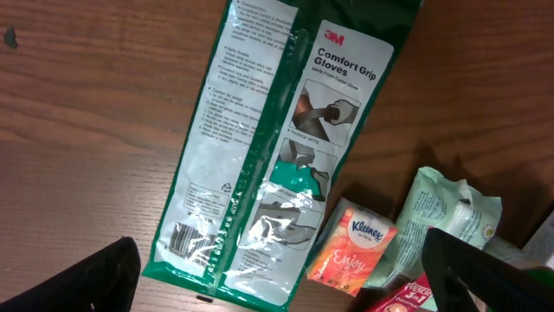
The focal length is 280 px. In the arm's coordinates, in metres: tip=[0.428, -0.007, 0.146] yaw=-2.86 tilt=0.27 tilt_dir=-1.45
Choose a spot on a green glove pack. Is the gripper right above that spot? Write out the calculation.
Green glove pack: pixel (259, 156)
Where the gripper would land: (267, 170)
Offset right in the picture ≈ -0.007 m
Offset up in the picture ≈ 0.011 m
Picture right, in the arm's axes = (cos(yaw), sin(yaw)) = (cos(-2.86), sin(-2.86)) = (-0.961, -0.278)
Picture up, in the arm's axes = (-sin(yaw), cos(yaw)) = (0.278, -0.961)
Move = offset right × picture right + offset up × picture up = -0.007 × (-0.961, -0.278) + 0.011 × (0.278, -0.961) = (0.010, -0.009) m
New position = tip + move = (0.428, -0.007) + (0.010, -0.009) = (0.438, -0.016) m
Length of the move = √(0.010² + (-0.009)²) = 0.013 m
Lined up (within 0.02 m)? 0.013 < 0.02, so yes
